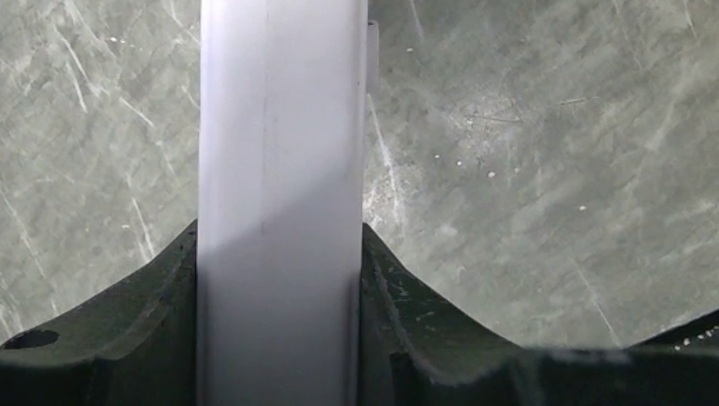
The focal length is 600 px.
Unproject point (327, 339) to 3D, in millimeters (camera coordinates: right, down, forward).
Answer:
(-6, 24, 109)

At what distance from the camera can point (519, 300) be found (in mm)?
305

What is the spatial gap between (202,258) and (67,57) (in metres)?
0.21

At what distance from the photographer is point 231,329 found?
10.6cm

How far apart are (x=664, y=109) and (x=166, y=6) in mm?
218

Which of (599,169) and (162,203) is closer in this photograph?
(599,169)

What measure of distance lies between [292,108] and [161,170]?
20.7 cm

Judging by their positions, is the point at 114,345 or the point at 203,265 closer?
the point at 114,345

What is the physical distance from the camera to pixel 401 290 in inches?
3.90

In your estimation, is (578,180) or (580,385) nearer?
(580,385)

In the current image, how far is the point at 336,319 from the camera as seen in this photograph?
0.11 metres

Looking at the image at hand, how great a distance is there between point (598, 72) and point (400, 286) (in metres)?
0.19

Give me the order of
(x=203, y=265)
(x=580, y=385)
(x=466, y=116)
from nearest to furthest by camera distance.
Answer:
(x=580, y=385), (x=203, y=265), (x=466, y=116)

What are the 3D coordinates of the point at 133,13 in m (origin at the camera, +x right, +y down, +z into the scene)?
(-0.101, -0.085, 0.254)

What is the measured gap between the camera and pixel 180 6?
0.825ft

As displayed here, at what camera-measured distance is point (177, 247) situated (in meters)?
0.12

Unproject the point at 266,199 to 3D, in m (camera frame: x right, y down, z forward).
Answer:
(-0.016, -0.001, 0.102)

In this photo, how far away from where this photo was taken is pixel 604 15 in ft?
0.80

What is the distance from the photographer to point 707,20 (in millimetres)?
242

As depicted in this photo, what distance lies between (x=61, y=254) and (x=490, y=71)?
0.785 ft

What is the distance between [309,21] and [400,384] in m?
0.06

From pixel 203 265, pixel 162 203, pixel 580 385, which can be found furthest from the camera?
pixel 162 203

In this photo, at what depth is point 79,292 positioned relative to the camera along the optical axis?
32.2 cm
